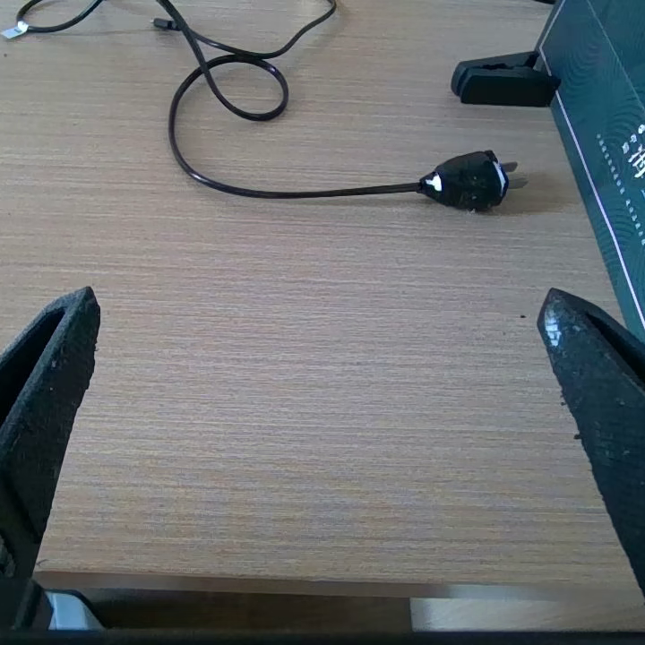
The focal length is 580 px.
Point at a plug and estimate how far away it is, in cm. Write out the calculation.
Pixel: (469, 182)
Edge pixels: (457, 157), (484, 210)
Size in pixels = √((484 - 457)² + (210 - 157)²) = 59 px
Physical size ≈ 3.6 cm
Depth = focal length · physical size / size in pixels = 580 · 3.6 / 59 = 35.4 cm
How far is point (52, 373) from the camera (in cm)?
9.3
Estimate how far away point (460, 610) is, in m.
0.262
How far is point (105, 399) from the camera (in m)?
0.281
